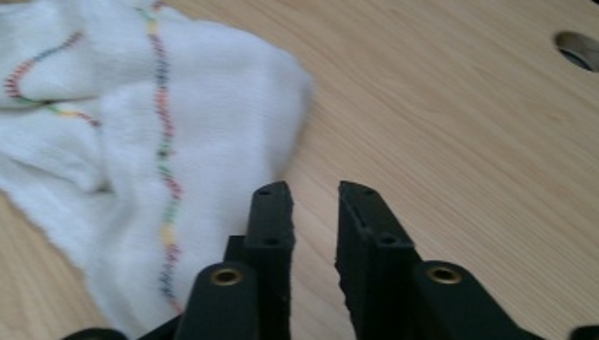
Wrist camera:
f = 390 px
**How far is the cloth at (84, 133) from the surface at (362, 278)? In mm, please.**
Approximately 142 millimeters.

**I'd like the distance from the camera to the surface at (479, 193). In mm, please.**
Approximately 215 millimeters.

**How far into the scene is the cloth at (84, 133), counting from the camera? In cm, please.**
Approximately 16.3 centimeters.

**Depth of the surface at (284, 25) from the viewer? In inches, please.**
Approximately 10.4 inches.

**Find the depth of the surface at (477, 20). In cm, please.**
Approximately 31.5 centimeters.

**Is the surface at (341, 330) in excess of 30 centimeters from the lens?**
No.

